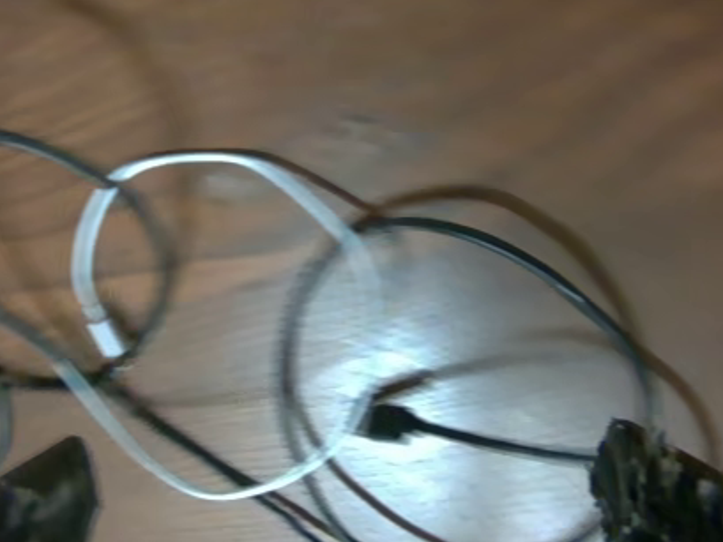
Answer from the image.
Tell me the distance between pixel (x=214, y=424) and the black plug @ (x=388, y=424). [millimeters]
roughly 83 mm
From the camera's point of view, is pixel (x=66, y=491) or the black plug @ (x=388, y=424) farther away?
the black plug @ (x=388, y=424)
I need the actual distance from pixel (x=467, y=255) to pixel (x=59, y=6), not the on-screen one. [millimeters]
roughly 181 mm
Guess how far pixel (x=214, y=424) is from the lens. [millimeters]
roughly 265 mm
What's the distance from my viewpoint to pixel (x=467, y=255), in millimeters?
roughly 215 mm
